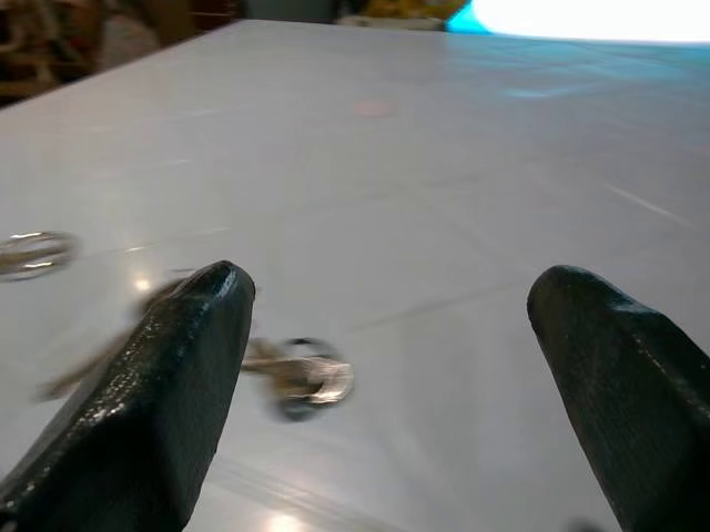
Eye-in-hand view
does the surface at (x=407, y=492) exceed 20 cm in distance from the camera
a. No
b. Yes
a. No
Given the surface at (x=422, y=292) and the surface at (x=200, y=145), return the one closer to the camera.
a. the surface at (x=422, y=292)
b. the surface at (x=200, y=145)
a. the surface at (x=422, y=292)
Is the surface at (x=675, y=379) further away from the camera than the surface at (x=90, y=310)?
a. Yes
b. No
b. No
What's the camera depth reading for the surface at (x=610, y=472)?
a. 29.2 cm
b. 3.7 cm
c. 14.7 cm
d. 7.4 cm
d. 7.4 cm
